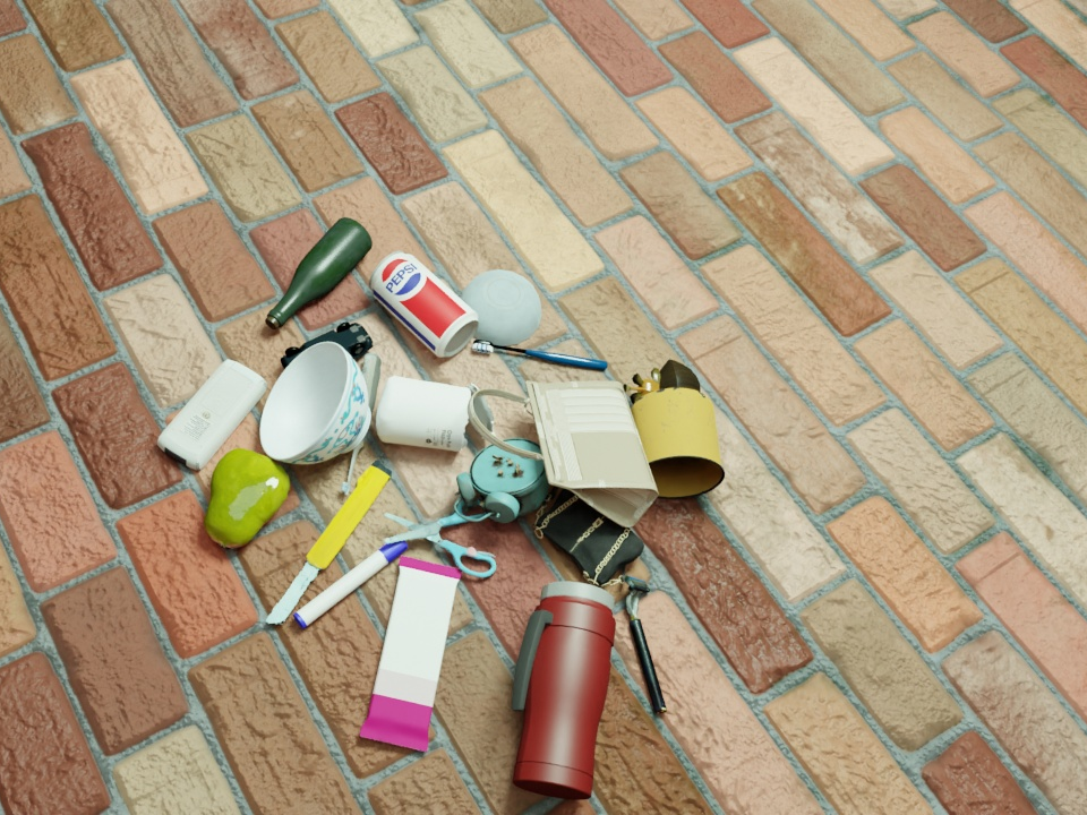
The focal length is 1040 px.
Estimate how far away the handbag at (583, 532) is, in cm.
114.5
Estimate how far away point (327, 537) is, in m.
1.119
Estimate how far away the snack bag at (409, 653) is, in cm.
107.8
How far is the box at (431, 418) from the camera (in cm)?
118.7
